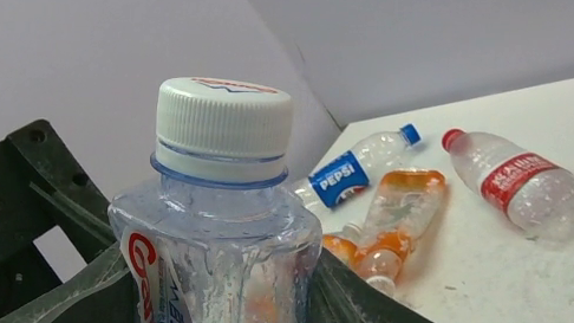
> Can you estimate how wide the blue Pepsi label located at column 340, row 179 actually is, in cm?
7.5
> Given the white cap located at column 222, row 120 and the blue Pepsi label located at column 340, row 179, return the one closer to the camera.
white cap
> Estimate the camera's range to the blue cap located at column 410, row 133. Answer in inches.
29.1
